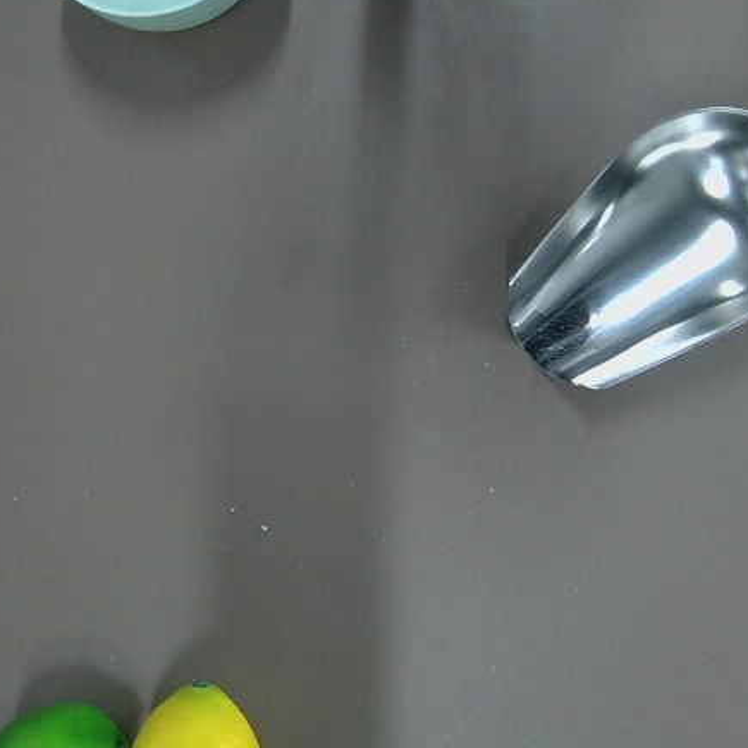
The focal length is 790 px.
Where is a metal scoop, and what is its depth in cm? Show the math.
Location: (702, 227)
Edge pixels: (647, 135), (741, 323)
Size in the image = sqrt((741 - 647)**2 + (323 - 135)**2) = 210 px
Real size ~ 9.6 cm
Distance from the camera = focal length * real size / size in the image = 790 * 9.6 / 210 = 36.1 cm
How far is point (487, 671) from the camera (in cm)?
39.0
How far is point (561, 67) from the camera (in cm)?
41.4
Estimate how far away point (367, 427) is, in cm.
41.2
